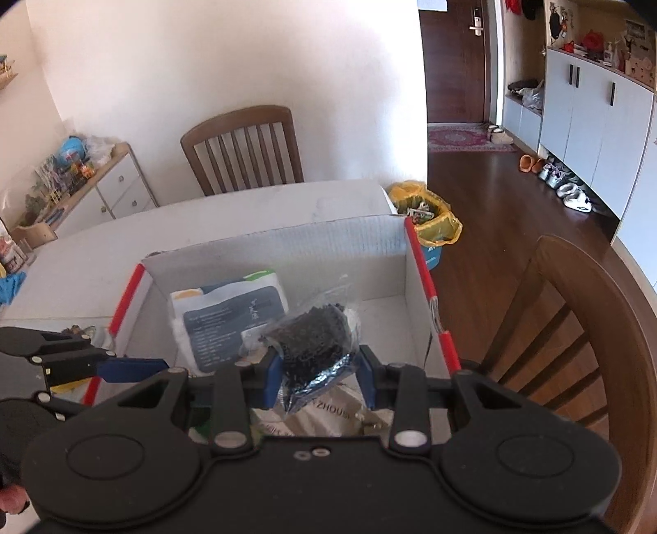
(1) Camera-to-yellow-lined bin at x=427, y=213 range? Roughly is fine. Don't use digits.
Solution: one hundred eighteen centimetres
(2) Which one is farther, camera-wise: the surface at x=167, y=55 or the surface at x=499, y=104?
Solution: the surface at x=499, y=104
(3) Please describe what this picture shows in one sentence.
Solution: A black gripper device holds a clear plastic bag of dark contents over an open box on a white table, with wooden chairs, a waste bin and white cabinets in the room beyond.
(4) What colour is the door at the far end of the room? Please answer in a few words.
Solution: Dark brown
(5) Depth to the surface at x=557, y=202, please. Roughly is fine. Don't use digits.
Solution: one hundred fifty-one centimetres
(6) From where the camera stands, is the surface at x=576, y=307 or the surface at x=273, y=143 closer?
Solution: the surface at x=576, y=307
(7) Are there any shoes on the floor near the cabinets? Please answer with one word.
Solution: Yes
